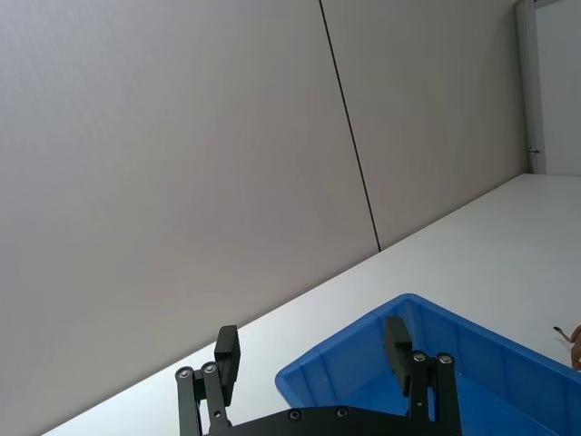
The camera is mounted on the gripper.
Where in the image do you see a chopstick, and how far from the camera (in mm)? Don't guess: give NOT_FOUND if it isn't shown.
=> NOT_FOUND
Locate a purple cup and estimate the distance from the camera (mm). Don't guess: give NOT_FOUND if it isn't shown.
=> NOT_FOUND
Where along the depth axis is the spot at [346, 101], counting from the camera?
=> Approximately 584 millimeters.
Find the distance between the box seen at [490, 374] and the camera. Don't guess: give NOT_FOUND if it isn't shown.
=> Approximately 319 millimeters.
